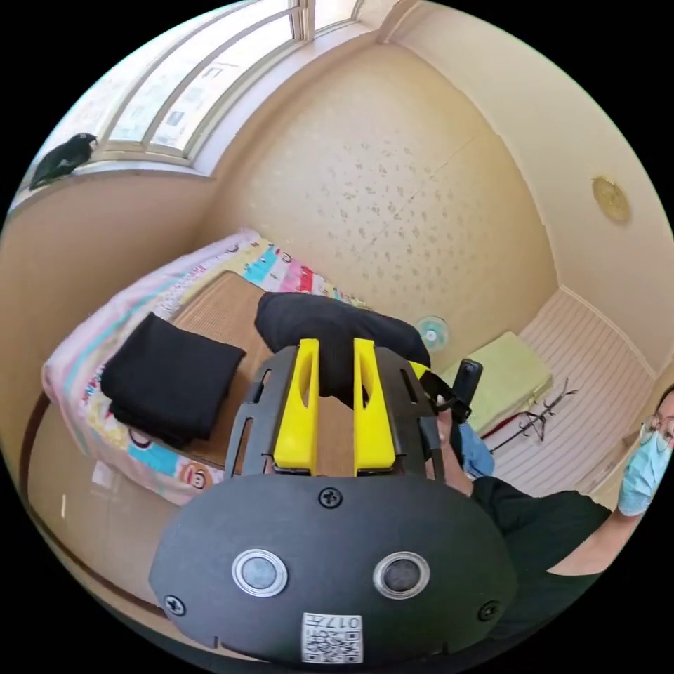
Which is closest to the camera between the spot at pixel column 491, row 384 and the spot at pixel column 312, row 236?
Looks like the spot at pixel column 312, row 236.
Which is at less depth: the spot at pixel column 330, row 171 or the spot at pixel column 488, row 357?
That's the spot at pixel column 330, row 171.
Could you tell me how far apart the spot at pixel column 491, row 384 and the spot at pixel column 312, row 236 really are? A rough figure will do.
The distance is about 272 cm.
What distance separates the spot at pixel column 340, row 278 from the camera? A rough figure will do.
175 cm from the camera.
